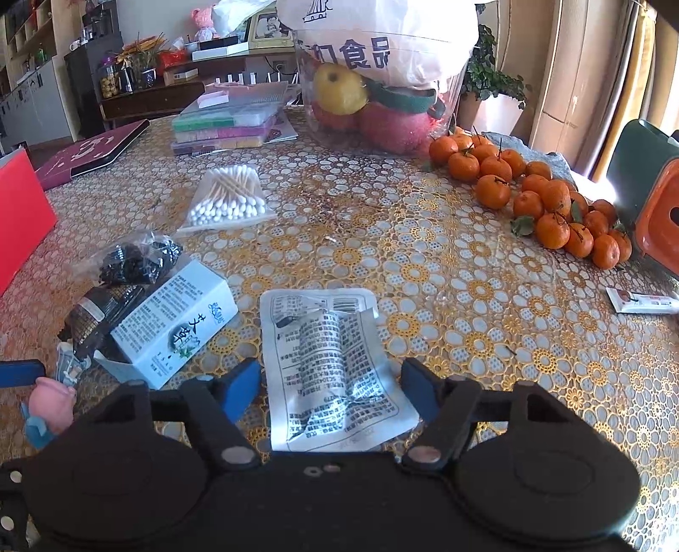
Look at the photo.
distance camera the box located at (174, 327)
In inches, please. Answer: The box located at (174, 327) is at a depth of 5.8 inches.
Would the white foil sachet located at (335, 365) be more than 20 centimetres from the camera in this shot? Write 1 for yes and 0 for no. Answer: 0
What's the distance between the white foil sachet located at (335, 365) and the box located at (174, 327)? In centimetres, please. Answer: The distance from the white foil sachet located at (335, 365) to the box located at (174, 327) is 8.5 centimetres.
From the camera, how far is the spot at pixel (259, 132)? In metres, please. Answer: The spot at pixel (259, 132) appears at a camera distance of 0.343 metres.
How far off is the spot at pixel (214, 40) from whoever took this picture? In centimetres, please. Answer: The spot at pixel (214, 40) lies at roughly 128.8 centimetres from the camera.
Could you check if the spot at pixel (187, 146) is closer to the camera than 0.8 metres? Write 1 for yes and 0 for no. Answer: 1
